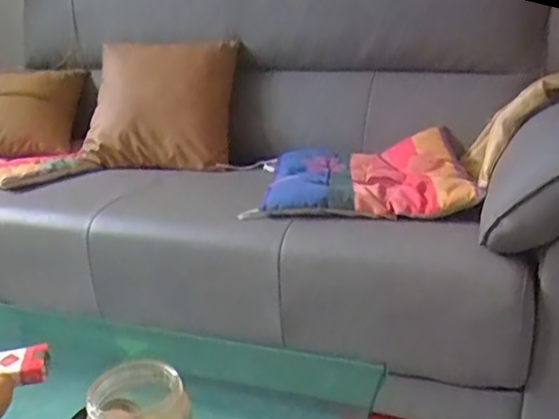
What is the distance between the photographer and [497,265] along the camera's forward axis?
91.1 cm

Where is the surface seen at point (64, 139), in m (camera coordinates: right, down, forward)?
(-0.540, -0.177, 1.459)

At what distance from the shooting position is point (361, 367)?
679 mm

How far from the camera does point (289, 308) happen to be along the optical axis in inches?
39.60

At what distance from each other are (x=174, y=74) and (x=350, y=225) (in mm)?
606

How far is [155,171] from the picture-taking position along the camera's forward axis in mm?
1336

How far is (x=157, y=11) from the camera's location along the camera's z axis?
1.480m

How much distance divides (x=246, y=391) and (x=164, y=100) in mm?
800

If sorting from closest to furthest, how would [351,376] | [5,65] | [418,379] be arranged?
[351,376], [418,379], [5,65]

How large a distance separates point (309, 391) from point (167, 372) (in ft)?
1.226

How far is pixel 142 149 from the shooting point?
1.364 meters

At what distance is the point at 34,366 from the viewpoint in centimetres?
65.0

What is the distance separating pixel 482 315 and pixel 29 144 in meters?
1.113

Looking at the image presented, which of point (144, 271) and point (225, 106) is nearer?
point (144, 271)

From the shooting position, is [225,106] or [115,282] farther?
[225,106]

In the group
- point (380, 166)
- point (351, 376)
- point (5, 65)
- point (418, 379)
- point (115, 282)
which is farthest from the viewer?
point (5, 65)

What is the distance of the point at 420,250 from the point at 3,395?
0.648 meters

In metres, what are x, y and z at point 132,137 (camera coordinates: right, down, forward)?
(-0.349, -0.170, 1.375)

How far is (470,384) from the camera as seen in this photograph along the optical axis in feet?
3.260

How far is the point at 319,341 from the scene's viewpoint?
1001 millimetres

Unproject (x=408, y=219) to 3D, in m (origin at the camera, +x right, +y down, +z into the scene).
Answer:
(0.230, 0.017, 1.023)

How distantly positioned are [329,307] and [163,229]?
33.8cm

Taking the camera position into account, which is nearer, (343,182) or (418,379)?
(418,379)
